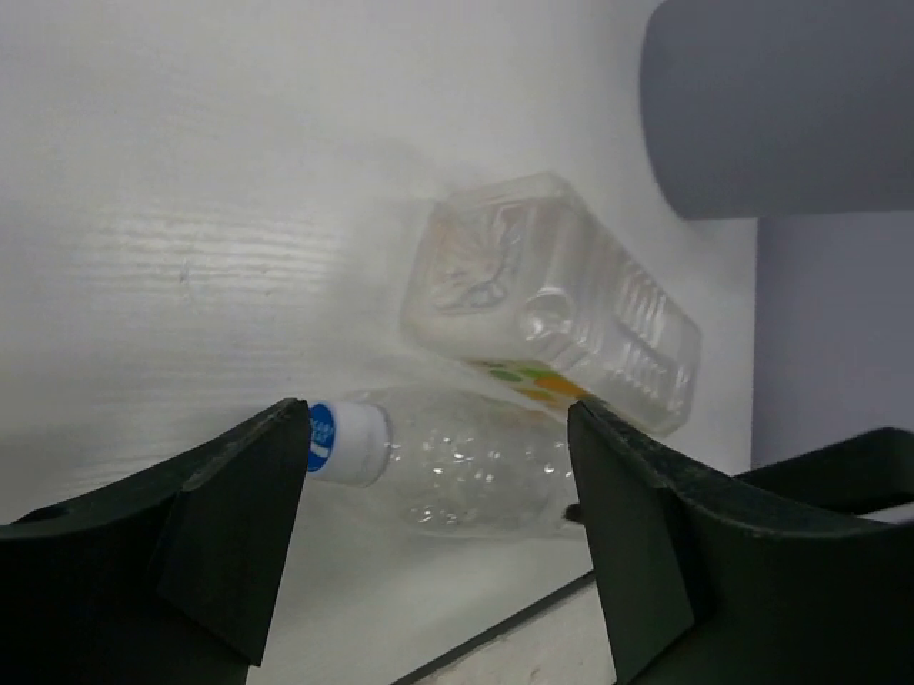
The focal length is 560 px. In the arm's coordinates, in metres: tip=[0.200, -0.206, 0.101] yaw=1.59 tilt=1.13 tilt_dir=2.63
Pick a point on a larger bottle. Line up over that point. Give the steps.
Larger bottle: at (571, 316)
Spot straight below the gripper: (266, 394)
Offset right in the image ≈ 0.097 m
Offset up in the image ≈ 0.030 m
Image right, in the arm's axes = (cos(yaw), sin(yaw)) = (cos(1.59), sin(1.59)) = (-0.019, 1.000)
Image up, in the arm's axes = (-sin(yaw), cos(yaw)) = (-1.000, -0.019)
Move = offset right × image right + offset up × image up = 0.097 × (-0.019, 1.000) + 0.030 × (-1.000, -0.019) = (-0.032, 0.096) m
New position = tip + move = (0.200, -0.206) + (-0.032, 0.096) = (0.168, -0.110) m
Length of the move = √((-0.032)² + 0.096²) = 0.101 m
Lined up before the move (within 0.02 m)? 0.101 ≥ 0.02, so no
